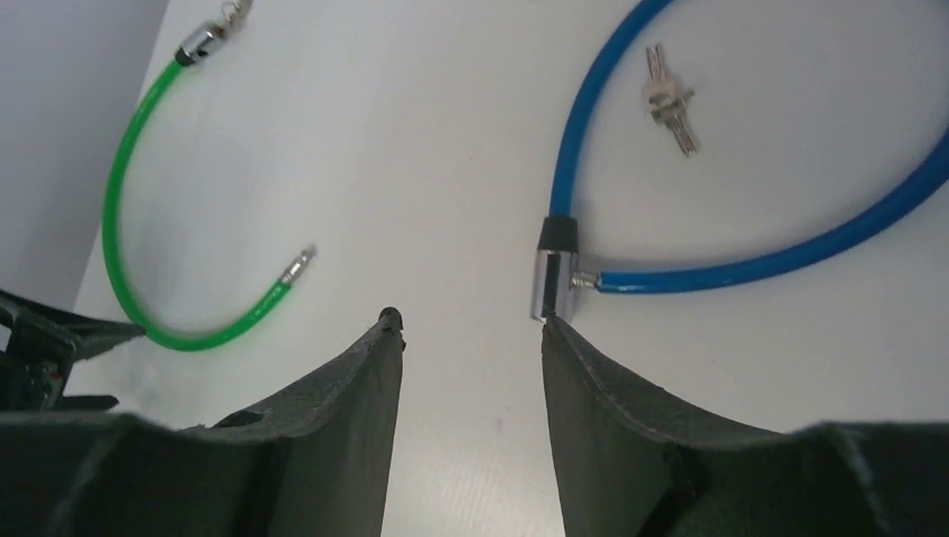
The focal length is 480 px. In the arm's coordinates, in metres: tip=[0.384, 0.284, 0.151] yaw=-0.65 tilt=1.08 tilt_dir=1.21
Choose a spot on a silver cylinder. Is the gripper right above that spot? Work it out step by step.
Silver cylinder: at (552, 302)
Where the gripper would land: (594, 323)
Error right in the picture: about -0.019 m
Error up in the picture: about 0.012 m
Picture right, in the arm's axes = (cos(yaw), sin(yaw)) = (cos(-0.65), sin(-0.65)) = (0.796, -0.605)
Picture up, in the arm's axes = (-sin(yaw), cos(yaw)) = (0.605, 0.796)
Move = error right * picture right + error up * picture up = -0.019 * (0.796, -0.605) + 0.012 * (0.605, 0.796) = (-0.008, 0.021) m
Target = tip + move = (0.384, 0.284) + (-0.008, 0.021) = (0.376, 0.305) m
Length of the move = sqrt((-0.008)^2 + 0.021^2) = 0.022 m
Lined up (within 0.02 m)? 0.022 >= 0.02, so no
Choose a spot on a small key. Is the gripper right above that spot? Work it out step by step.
Small key: at (667, 100)
Where the gripper would land: (594, 323)
Error right in the picture: about 0.045 m
Error up in the picture: about 0.124 m
Picture right, in the arm's axes = (cos(yaw), sin(yaw)) = (cos(-0.65), sin(-0.65)) = (0.796, -0.605)
Picture up, in the arm's axes = (-sin(yaw), cos(yaw)) = (0.605, 0.796)
Move = error right * picture right + error up * picture up = 0.045 * (0.796, -0.605) + 0.124 * (0.605, 0.796) = (0.111, 0.071) m
Target = tip + move = (0.384, 0.284) + (0.111, 0.071) = (0.495, 0.355) m
Length of the move = sqrt(0.111^2 + 0.071^2) = 0.132 m
Lined up (within 0.02 m)? 0.132 >= 0.02, so no
